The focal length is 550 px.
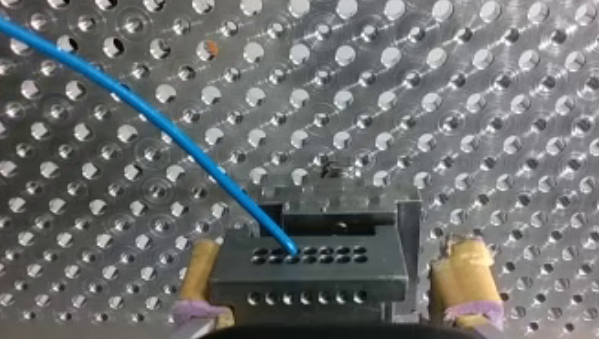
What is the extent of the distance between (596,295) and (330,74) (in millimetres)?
192

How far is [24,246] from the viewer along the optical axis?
0.979ft

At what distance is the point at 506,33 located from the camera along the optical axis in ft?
0.79

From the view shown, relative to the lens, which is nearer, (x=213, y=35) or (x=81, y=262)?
(x=213, y=35)

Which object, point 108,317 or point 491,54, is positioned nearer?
point 491,54

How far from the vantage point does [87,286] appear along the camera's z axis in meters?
0.31

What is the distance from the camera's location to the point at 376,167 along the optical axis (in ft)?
0.89

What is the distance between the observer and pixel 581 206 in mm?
272

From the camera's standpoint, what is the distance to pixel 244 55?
0.821ft

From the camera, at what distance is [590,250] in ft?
0.93

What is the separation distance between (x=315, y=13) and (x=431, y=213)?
11.5 cm

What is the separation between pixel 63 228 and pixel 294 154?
12.7 cm

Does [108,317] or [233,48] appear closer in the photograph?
[233,48]

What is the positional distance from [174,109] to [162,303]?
0.380ft

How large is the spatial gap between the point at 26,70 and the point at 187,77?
0.07 meters

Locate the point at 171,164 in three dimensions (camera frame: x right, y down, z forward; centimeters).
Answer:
(-6.3, -0.3, 27.5)

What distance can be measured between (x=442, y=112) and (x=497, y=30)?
0.04m

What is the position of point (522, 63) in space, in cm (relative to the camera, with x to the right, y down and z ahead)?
(10.1, -4.8, 24.4)

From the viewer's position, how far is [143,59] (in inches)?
9.97

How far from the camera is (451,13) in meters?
0.24

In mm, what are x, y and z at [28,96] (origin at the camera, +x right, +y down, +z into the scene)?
(-124, -33, 263)
